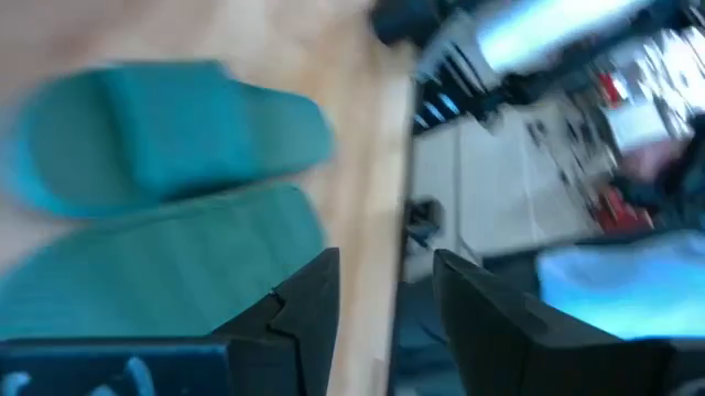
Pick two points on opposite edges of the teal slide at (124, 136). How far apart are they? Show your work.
Actual span ≈ 23.0 cm
Edges: (13, 163), (299, 95)
Span in pixels = √((299 - 13)² + (163 - 95)²) = 294 px
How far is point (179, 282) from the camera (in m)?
0.189
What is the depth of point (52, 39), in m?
0.228
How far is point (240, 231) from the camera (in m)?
0.233
